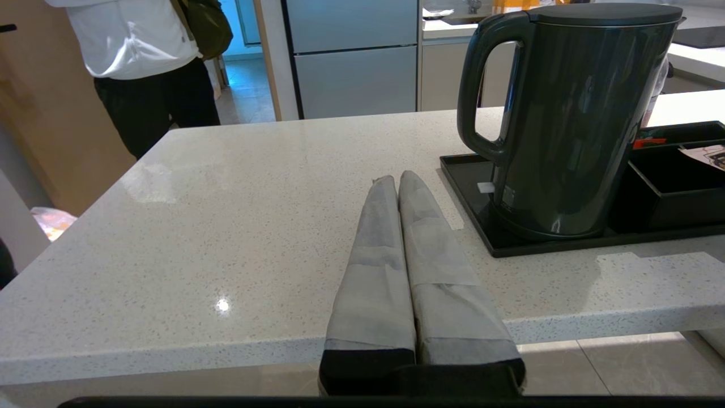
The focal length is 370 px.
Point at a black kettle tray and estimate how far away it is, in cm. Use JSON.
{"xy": [467, 169], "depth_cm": 61.0}
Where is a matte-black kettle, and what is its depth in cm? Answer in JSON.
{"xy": [592, 47], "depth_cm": 32.5}
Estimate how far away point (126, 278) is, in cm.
43.2
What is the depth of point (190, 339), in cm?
35.6
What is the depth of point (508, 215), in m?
0.453
